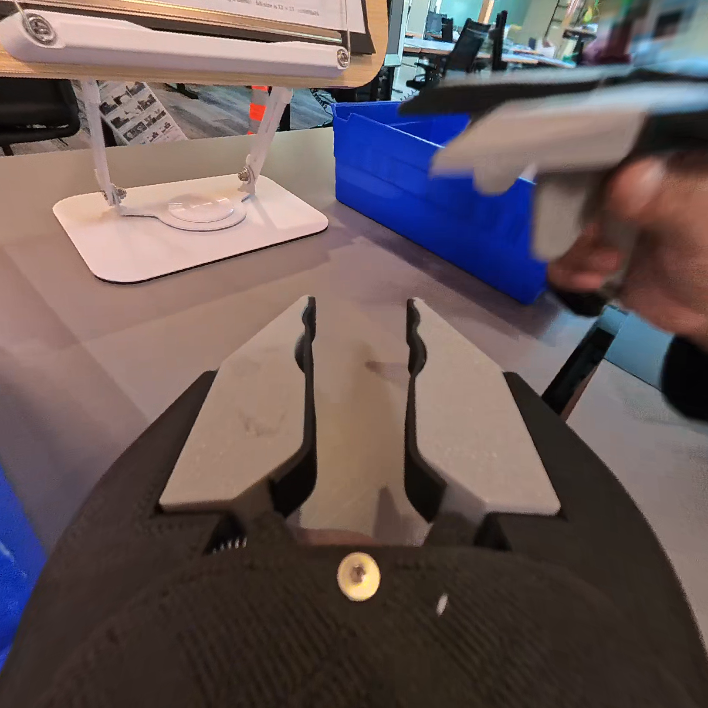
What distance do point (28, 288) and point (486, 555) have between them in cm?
33.3

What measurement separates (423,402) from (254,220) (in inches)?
13.29

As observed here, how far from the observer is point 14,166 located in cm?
37.8

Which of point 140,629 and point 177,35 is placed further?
point 177,35

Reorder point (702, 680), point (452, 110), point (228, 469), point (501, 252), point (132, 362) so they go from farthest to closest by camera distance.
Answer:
point (501, 252) > point (132, 362) > point (452, 110) > point (228, 469) > point (702, 680)

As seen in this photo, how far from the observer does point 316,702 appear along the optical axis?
0.138 feet

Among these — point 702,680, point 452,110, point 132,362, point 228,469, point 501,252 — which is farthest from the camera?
point 501,252

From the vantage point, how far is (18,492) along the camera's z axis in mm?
167

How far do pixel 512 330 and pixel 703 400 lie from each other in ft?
0.408

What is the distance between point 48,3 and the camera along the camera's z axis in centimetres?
17.1

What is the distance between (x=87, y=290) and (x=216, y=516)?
0.897ft

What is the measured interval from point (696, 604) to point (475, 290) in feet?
0.803

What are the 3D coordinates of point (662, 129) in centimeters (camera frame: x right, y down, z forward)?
(9.9, -7.2, 10.5)

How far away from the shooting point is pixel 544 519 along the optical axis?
62mm

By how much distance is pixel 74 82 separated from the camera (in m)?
2.764

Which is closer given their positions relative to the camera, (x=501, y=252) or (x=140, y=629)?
(x=140, y=629)

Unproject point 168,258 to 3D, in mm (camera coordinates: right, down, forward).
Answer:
(-156, -83, 297)

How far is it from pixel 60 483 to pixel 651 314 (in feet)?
1.007

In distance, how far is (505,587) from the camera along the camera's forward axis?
0.050 m

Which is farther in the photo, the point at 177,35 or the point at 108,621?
the point at 177,35

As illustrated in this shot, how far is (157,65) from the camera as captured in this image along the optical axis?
201mm

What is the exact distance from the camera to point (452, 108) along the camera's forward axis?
0.175 m

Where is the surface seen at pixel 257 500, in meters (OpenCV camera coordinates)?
(-0.017, 0.027, 0.067)
